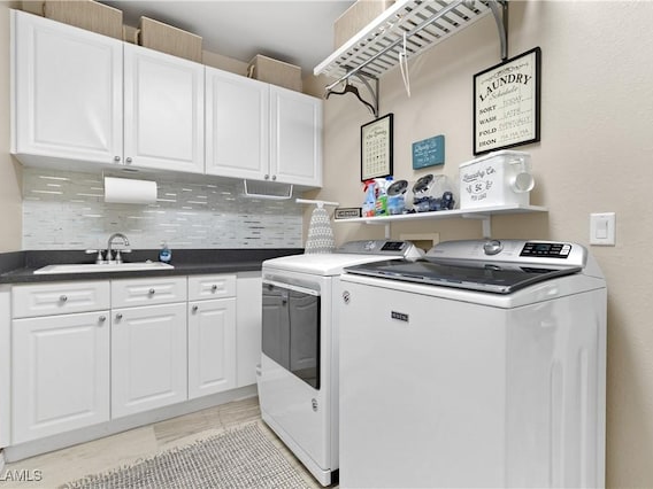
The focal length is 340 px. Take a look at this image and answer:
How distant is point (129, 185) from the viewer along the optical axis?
7.14 ft

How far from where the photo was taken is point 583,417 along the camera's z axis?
42.0 inches

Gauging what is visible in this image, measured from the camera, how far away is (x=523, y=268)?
1.19 meters

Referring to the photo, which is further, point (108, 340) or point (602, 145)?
point (108, 340)

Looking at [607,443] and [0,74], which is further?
[0,74]

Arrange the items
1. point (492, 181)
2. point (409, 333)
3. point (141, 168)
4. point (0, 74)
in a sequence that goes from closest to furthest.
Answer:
point (409, 333) < point (492, 181) < point (0, 74) < point (141, 168)

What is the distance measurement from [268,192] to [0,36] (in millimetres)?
1745

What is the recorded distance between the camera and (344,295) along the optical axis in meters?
1.35

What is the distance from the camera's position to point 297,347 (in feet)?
5.46

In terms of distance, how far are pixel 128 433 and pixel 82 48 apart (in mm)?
2211

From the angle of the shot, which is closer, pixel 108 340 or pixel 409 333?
pixel 409 333

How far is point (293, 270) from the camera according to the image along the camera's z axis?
66.0 inches

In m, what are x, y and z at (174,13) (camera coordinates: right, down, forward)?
(-0.98, -1.49, 2.19)

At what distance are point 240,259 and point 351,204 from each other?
40.5 inches

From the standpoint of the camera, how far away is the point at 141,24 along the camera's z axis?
7.15 ft

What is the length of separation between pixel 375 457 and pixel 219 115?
2.25m

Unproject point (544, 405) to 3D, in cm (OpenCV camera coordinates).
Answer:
(58, 43, 91)

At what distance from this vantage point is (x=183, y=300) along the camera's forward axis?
2089 millimetres

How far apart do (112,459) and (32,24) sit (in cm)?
231

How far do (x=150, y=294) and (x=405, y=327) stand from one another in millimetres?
1569

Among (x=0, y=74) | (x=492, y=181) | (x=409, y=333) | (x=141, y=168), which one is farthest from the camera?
(x=141, y=168)

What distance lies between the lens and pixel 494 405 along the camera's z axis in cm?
83

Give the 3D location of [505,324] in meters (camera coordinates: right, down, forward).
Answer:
(0.43, 0.19, 0.82)
